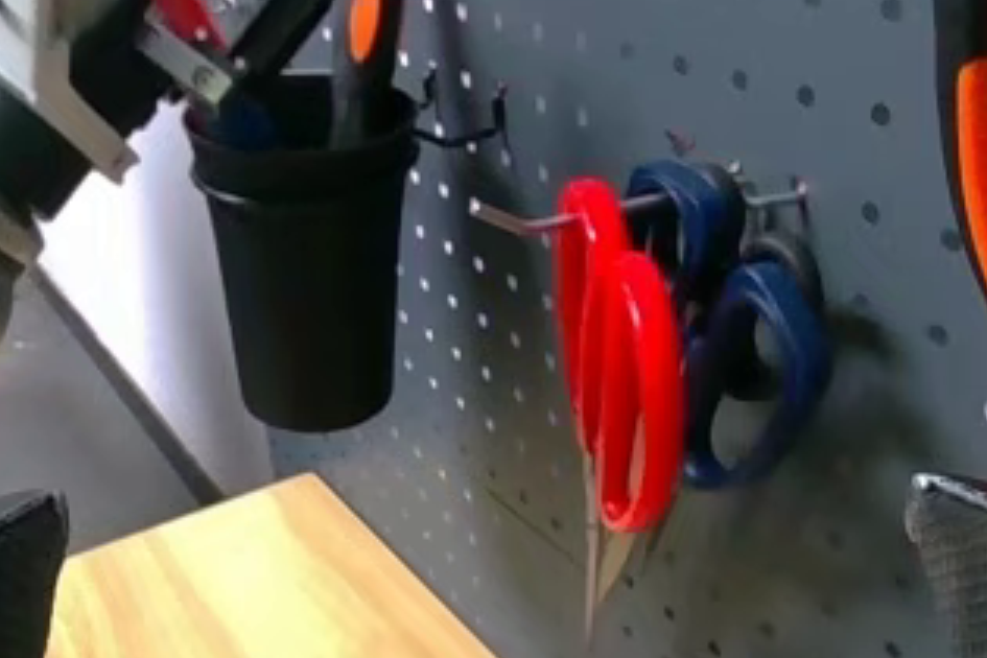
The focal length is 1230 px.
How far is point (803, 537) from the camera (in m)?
0.359
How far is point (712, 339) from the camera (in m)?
0.316
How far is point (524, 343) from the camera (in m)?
0.477
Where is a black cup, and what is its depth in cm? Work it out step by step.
Location: (308, 214)
Edges: (217, 253), (399, 253)
Size in the image = 399 - 217 = 182 px
True size ≈ 6.5 cm
Distance = focal length * true size / size in the image = 1230 * 6.5 / 182 = 43.9 cm
